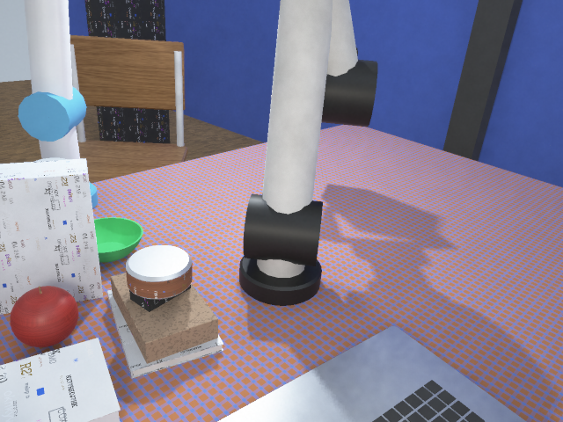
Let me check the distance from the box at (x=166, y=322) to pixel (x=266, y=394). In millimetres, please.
154 mm

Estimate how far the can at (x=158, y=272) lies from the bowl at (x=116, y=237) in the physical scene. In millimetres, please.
289 mm

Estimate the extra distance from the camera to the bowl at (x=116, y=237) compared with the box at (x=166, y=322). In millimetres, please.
245 mm

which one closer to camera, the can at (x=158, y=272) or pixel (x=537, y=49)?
the can at (x=158, y=272)

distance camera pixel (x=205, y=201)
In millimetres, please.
1012 mm

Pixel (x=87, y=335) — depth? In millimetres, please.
621 mm

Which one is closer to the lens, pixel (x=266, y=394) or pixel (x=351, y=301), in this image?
pixel (x=266, y=394)

